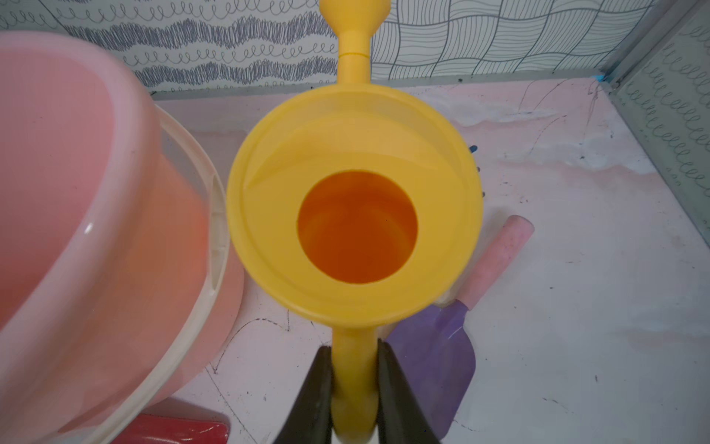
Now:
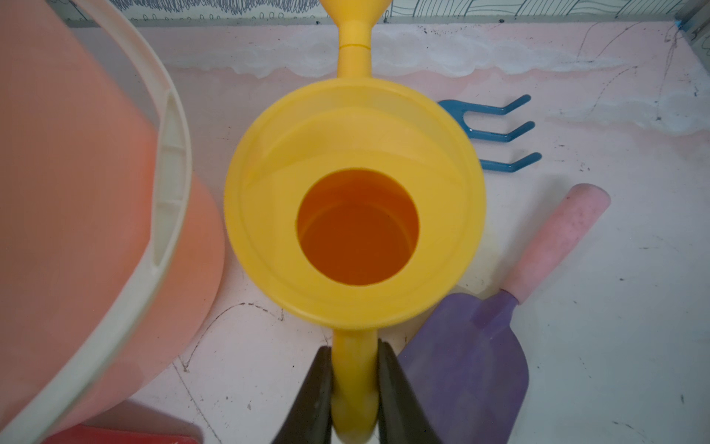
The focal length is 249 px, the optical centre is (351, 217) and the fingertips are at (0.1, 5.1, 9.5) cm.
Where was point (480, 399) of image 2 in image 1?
[439, 385]
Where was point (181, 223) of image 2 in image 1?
[225, 262]
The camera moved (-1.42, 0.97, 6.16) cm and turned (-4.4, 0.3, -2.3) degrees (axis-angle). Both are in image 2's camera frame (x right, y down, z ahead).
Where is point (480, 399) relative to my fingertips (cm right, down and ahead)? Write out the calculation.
In image 1: (439, 385)
Lens distortion: small
Corrected for the turn = (439, 385) rotated by (4.4, -0.3, 2.3) degrees = (427, 361)
Shift in x = 427 − 480 = -53 px
Pixels from centre = 427 − 351 = 76 px
Depth = (focal length × move right − pixels from centre × move ahead) ÷ shift = (249 × (-1.42) − 76 × 6.16) ÷ (-53) = (-353.58 − 468.16) ÷ (-53) = -821.74 ÷ (-53) = 15.5 cm
Right of the camera ≈ 8.0 cm
Down from the camera ≈ 10.6 cm
Offset = (right, down, depth) − fingertips = (8.0, 10.6, 15.5) − (0.1, 5.1, 9.5) = (7.9, 5.5, 6.0) cm
Is that point where the fingertips would close? no
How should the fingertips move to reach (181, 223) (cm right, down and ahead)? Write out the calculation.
In image 1: (225, 262)
Lens distortion: small
Corrected for the turn = (225, 262) rotated by (4.4, -0.3, 2.3) degrees = (223, 238)
Shift in x = 223 − 181 = 42 px
Pixels from centre = 223 − 351 = -128 px
Depth = (focal length × move right − pixels from centre × move ahead) ÷ shift = (249 × (-1.42) − (-128) × 6.16) ÷ 42 = (-353.58 − (-788.48)) ÷ 42 = 434.9 ÷ 42 = 10.4 cm
Right of the camera = (x − centre x) × depth ÷ focal length = (181 − 351) × 10.4 ÷ 249 = -7.1 cm
Down from the camera = (y − centre y) × depth ÷ focal length = (223 − 217) × 10.4 ÷ 249 = 0.3 cm
Offset = (right, down, depth) − fingertips = (-7.1, 0.3, 10.4) − (0.1, 5.1, 9.5) = (-7.2, -4.8, 0.9) cm
Is that point where the fingertips would close? no
